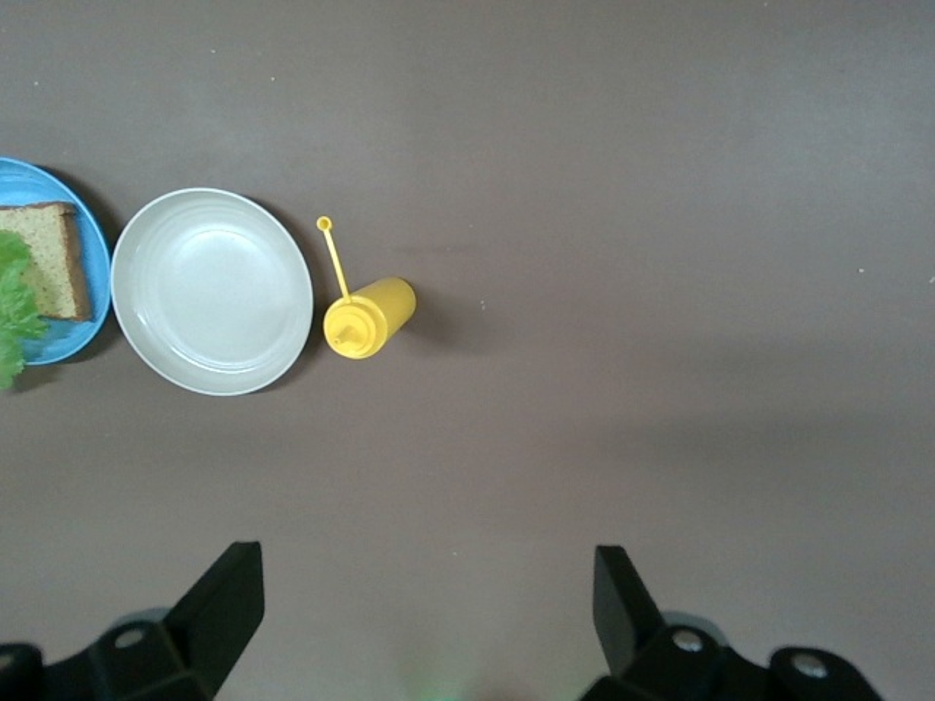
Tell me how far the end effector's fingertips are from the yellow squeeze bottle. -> I'd put it at 26.3 cm.
